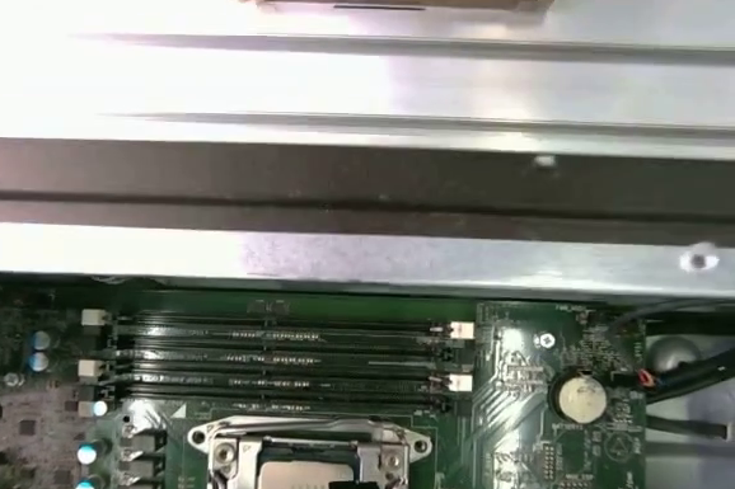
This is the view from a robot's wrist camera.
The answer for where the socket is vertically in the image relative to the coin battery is down.
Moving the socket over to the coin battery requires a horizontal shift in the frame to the right.
